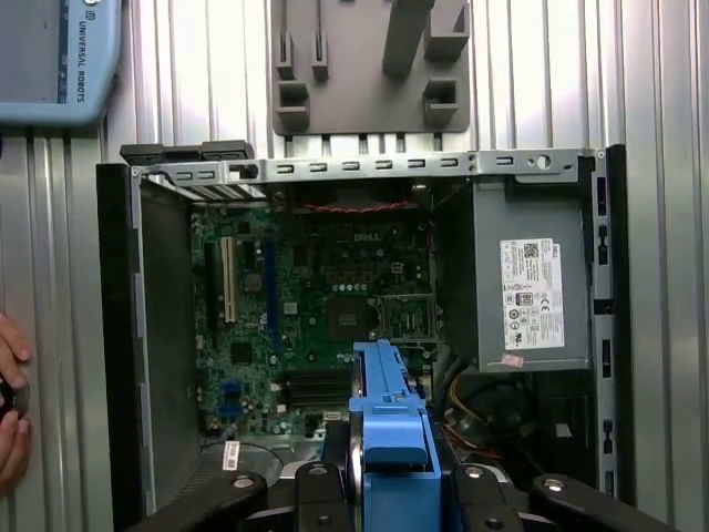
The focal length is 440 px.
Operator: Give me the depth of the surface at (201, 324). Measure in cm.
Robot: 45.0 cm
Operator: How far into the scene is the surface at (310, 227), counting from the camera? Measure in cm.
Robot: 44.8 cm
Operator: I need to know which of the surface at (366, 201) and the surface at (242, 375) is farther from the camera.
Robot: The surface at (242, 375)
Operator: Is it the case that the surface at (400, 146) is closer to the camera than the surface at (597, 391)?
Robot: No
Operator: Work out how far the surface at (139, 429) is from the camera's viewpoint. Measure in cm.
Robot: 29.9 cm
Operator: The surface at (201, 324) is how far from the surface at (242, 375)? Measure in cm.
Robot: 6.7 cm
